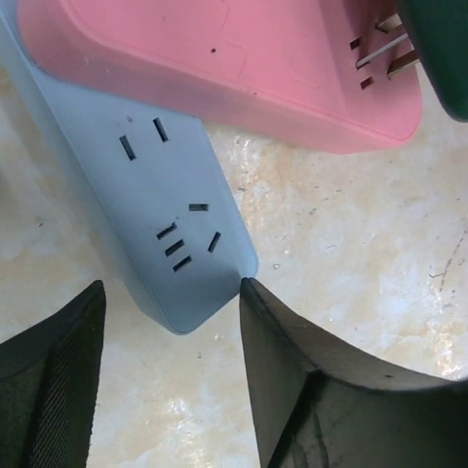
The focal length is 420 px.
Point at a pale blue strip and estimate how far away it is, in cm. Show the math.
Location: (165, 215)
Endpoints: (67, 173), (179, 113)
Size in the image = sqrt((179 - 67)**2 + (173 - 113)**2) = 127 px
Real size ~ 3.9 cm
Depth = focal length * real size / size in the image = 420 * 3.9 / 127 = 12.9 cm
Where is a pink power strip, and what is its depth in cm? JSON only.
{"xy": [224, 68], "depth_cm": 10.7}
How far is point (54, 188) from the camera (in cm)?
15.6
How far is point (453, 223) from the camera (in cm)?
20.4
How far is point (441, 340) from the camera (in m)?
0.222
